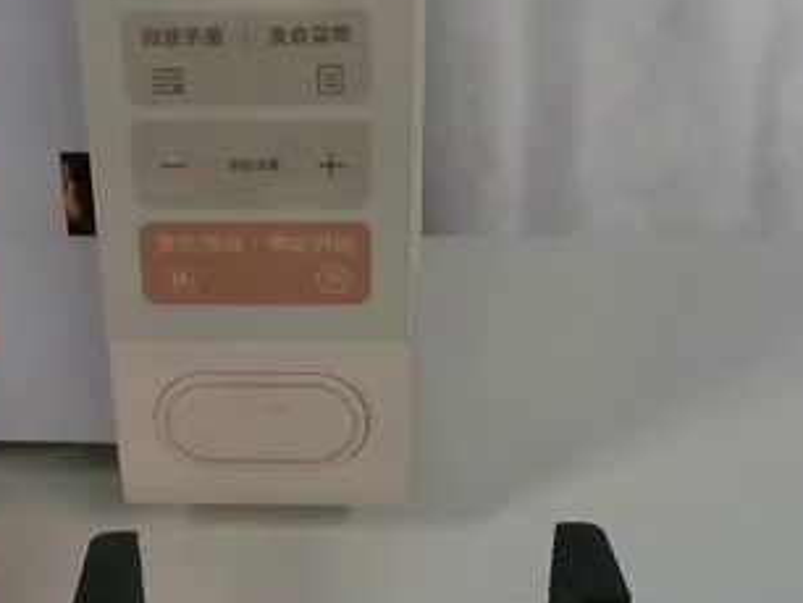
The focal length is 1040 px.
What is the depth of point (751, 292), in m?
0.444
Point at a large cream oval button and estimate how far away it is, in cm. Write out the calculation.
Location: (221, 418)
Edge pixels: (156, 418), (366, 418)
Span in pixels = 366 - 156 = 210 px
True span ≈ 5.7 cm
Distance = focal length * true span / span in pixels = 1040 * 5.7 / 210 = 28.2 cm
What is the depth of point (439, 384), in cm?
37.7
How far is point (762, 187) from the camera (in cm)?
57.1
